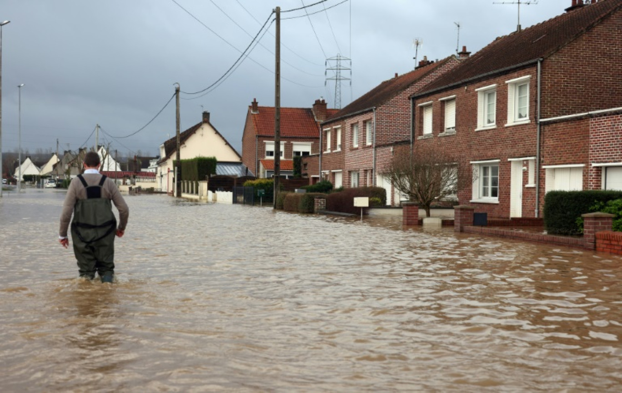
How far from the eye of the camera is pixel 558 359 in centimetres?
570

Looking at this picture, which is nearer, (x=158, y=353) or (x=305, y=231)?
(x=158, y=353)

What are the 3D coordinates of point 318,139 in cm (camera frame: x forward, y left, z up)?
(6356, -68, 516)

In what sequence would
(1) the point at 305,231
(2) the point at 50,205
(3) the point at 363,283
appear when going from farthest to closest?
(2) the point at 50,205 > (1) the point at 305,231 > (3) the point at 363,283

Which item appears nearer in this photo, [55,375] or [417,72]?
[55,375]

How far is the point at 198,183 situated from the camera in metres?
57.1

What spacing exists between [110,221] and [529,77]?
1864cm

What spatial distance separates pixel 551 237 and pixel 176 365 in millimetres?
12366

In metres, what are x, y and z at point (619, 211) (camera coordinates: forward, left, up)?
(14.84, -6.56, -0.31)

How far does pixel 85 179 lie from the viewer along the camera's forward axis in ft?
28.6

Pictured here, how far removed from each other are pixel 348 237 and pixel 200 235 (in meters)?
3.82

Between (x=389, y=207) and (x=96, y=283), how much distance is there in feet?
69.6

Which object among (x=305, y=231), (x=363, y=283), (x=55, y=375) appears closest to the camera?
(x=55, y=375)

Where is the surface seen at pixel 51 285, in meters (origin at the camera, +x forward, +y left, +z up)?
(9.21, 3.43, -1.17)

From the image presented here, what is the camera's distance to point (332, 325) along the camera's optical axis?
693 centimetres

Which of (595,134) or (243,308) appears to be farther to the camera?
(595,134)

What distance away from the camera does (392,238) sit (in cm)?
1764

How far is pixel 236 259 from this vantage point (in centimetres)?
1256

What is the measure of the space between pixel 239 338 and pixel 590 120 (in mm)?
17311

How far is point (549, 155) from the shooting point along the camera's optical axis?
73.7 ft

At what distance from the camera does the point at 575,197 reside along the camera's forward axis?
15.7m

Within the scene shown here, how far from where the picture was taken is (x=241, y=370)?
5293 mm

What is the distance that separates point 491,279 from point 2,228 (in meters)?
15.0
